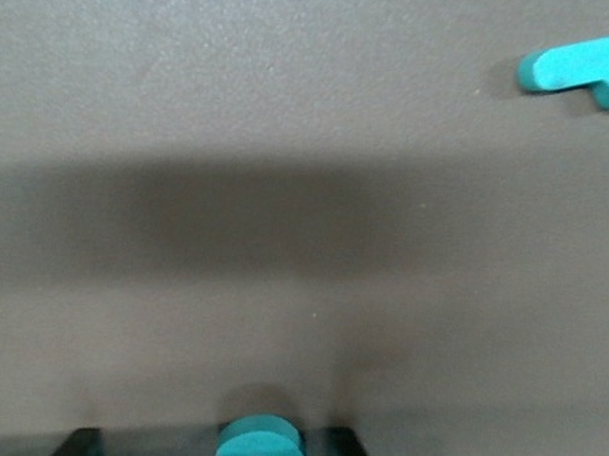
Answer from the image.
more distant of pixel column 530, row 340 / the tabletop near column 213, row 61 - pixel column 530, row 340
more distant of pixel column 362, row 440 / pixel column 542, row 76 - pixel column 362, row 440
Euclidean distance pixel column 6, row 383 to the tabletop near column 213, row 61 - 10 centimetres
pixel column 209, row 360 distance from viewpoint - 14 centimetres
pixel column 272, row 232 z-depth - 13 centimetres
